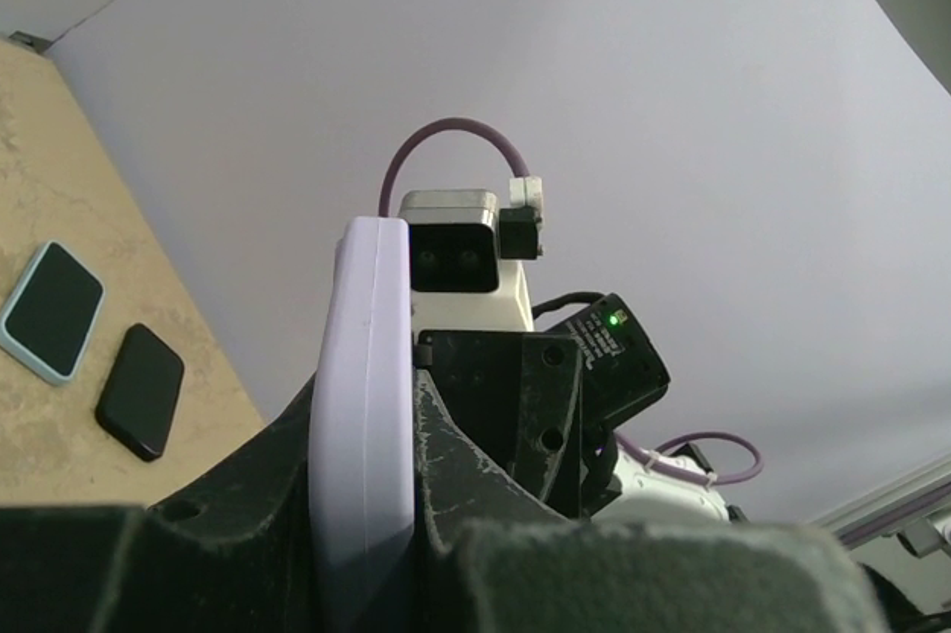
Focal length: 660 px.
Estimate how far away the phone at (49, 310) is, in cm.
55.4
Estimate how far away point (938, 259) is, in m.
0.739
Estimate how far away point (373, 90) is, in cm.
82.7
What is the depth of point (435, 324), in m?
0.278
